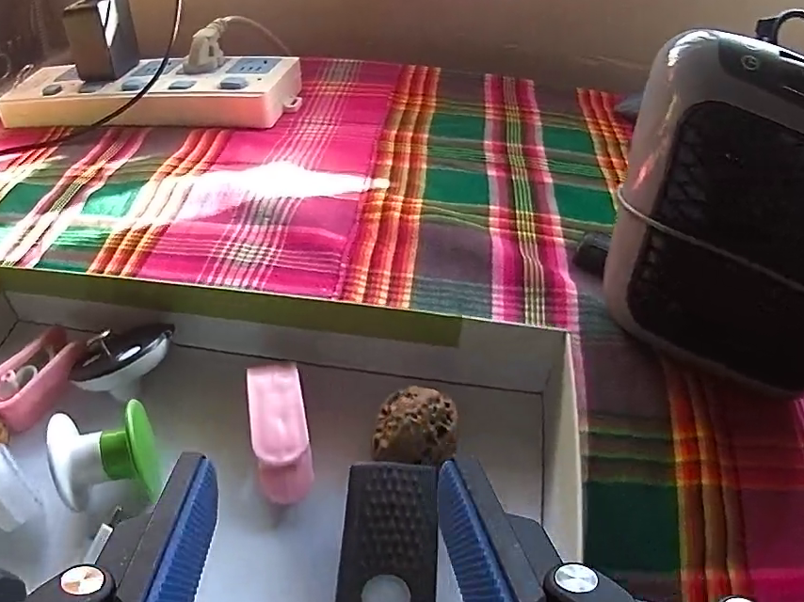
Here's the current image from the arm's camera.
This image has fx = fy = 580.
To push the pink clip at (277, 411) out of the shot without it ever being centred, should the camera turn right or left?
right
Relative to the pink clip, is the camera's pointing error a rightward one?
yes
